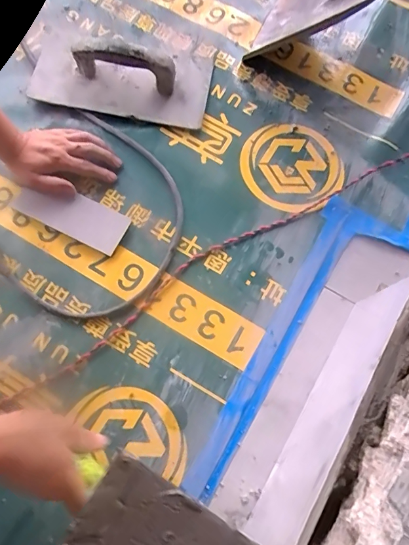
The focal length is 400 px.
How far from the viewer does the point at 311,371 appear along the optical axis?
1.837 ft

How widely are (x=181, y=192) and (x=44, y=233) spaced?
0.714 feet

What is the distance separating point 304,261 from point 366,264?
0.095 m

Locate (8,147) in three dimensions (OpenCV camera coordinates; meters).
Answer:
(-0.288, -0.185, 0.584)

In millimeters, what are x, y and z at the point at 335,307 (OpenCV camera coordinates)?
(196, 52, 594)

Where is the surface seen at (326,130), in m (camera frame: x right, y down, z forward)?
(0.205, -0.239, 0.669)

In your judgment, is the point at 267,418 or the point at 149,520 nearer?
the point at 149,520

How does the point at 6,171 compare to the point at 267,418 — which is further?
the point at 6,171

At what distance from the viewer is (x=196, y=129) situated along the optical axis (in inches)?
25.97

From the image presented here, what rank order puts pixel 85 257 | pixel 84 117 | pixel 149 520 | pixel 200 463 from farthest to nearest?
pixel 84 117, pixel 85 257, pixel 200 463, pixel 149 520

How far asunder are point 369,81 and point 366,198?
0.219m

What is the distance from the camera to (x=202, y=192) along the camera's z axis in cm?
62.7

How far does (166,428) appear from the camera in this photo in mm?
529

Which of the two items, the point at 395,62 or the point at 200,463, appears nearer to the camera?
the point at 200,463

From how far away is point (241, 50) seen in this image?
69.8 centimetres

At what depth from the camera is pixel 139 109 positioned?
2.142 feet

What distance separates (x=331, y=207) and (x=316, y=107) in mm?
185

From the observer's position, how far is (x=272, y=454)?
52.2cm

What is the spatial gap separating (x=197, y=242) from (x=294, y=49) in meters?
0.405

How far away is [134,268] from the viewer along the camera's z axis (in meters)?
0.590

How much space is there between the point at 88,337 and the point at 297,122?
0.482m

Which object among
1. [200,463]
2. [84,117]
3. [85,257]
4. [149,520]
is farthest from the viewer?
[84,117]

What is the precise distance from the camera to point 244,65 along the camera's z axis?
69.2 cm
